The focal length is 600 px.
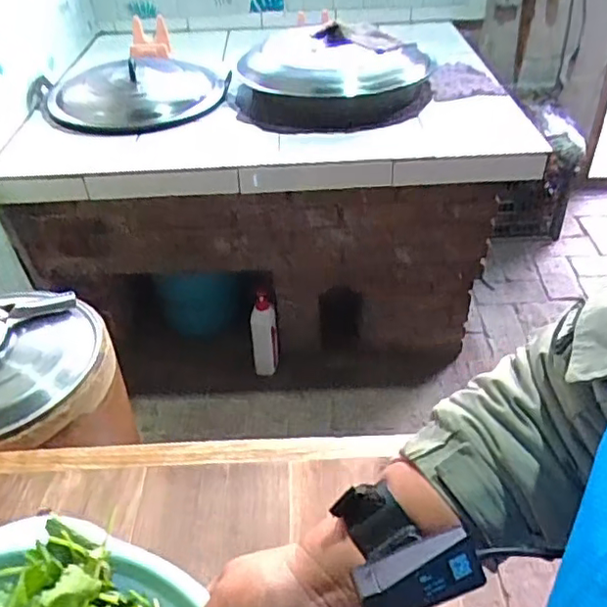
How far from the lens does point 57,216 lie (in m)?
1.42

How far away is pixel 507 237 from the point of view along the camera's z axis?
2266mm

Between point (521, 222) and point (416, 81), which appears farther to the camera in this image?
point (521, 222)

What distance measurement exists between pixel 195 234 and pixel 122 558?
3.712 feet

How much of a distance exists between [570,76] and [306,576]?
2.43 metres

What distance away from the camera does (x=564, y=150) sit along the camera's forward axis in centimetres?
209.1

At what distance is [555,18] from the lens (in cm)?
233.6

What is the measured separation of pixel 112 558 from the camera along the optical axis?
1.378 ft

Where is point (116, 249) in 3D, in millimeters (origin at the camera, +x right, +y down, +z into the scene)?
(-475, -138, 1532)

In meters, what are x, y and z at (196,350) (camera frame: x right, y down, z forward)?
(-0.333, 0.144, 1.878)

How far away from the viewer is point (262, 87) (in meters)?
1.41

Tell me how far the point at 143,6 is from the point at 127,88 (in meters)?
0.52

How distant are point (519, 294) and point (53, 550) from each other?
1.88 meters

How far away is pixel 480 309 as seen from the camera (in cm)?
200.7

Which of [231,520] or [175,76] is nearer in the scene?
[231,520]

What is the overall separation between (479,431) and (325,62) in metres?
1.32

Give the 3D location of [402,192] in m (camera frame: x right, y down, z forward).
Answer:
(0.229, -0.256, 1.392)

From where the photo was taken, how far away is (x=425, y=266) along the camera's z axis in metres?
1.58

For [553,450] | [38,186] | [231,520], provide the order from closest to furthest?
[553,450] → [231,520] → [38,186]

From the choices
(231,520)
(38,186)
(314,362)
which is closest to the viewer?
(231,520)

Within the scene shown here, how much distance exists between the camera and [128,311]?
5.693 feet

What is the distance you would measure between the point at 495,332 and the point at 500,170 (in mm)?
640

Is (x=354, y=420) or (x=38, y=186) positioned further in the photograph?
(x=354, y=420)
